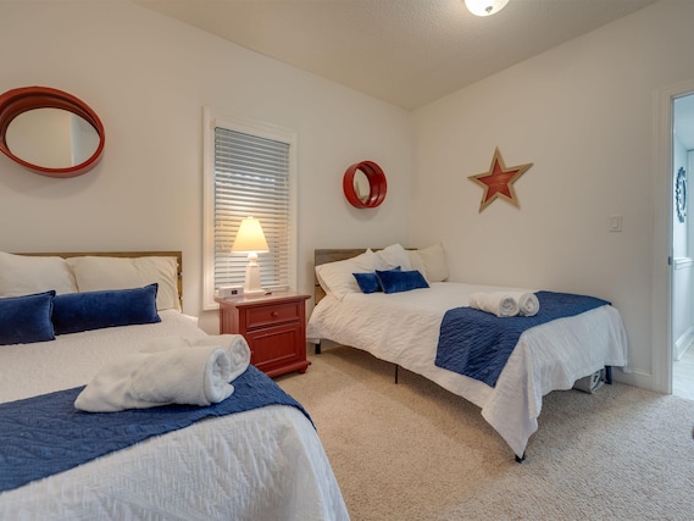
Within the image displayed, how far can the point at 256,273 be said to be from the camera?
269 cm

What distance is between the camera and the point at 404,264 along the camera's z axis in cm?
327

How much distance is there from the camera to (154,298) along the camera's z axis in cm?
187

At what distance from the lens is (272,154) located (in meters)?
2.98

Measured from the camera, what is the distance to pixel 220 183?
2.70 m

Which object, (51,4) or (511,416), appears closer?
(511,416)

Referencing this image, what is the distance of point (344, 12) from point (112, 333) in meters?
2.56

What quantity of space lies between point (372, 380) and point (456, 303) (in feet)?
3.01

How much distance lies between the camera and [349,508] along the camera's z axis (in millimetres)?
1335

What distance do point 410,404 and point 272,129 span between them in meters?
2.55

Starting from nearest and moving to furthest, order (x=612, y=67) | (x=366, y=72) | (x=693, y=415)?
(x=693, y=415) < (x=612, y=67) < (x=366, y=72)

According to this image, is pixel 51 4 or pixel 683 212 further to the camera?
pixel 683 212

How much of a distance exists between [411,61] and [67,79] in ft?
8.63

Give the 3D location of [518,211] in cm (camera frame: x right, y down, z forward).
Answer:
(163, -46, 302)

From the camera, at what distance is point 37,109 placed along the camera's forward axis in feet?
6.69

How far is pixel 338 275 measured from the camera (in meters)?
3.01

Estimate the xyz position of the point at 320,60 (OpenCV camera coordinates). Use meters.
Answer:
(-0.25, -1.85, 2.98)

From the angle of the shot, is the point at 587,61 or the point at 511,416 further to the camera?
the point at 587,61

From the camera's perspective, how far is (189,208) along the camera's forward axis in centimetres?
255

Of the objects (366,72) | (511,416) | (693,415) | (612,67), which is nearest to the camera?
(511,416)

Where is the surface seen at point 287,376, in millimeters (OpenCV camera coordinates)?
(-486, 944, 2620)

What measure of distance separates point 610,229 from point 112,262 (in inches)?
140

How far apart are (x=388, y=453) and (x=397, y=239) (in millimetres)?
2660
